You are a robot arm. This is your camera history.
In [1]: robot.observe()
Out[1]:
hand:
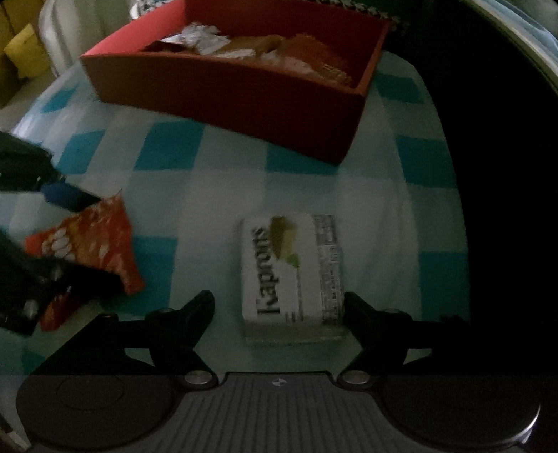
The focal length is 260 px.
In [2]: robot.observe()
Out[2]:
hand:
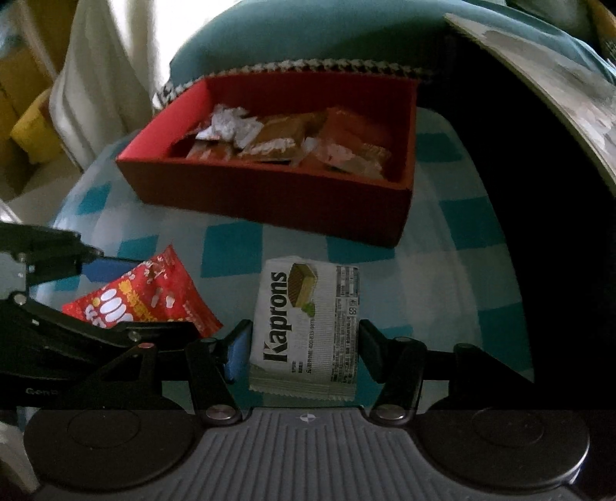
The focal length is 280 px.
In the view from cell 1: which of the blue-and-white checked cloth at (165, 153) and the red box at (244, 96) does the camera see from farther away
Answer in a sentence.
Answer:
When the blue-and-white checked cloth at (165, 153) and the red box at (244, 96) are compared by camera distance, the farther is the blue-and-white checked cloth.
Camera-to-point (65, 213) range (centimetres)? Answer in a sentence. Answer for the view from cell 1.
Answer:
The estimated depth of point (65, 213) from the camera is 18.1cm.
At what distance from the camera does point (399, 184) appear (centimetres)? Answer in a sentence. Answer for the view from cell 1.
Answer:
The scene depth at point (399, 184) is 19.7cm.
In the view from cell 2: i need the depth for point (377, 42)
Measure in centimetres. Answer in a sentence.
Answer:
The depth of point (377, 42) is 27.3cm.
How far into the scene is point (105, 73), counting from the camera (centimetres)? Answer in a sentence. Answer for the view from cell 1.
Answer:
Relative to the camera, point (105, 73) sits at a depth of 19.5cm.
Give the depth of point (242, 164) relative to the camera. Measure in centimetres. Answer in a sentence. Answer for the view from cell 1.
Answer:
From where the picture was taken, point (242, 164) is about 20.1cm away.
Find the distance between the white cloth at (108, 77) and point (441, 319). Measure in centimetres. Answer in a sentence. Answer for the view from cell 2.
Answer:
The actual distance between the white cloth at (108, 77) and point (441, 319) is close to 55.8cm.
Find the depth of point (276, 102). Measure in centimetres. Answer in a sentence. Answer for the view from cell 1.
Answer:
From where the picture was taken, point (276, 102) is about 17.1cm away.
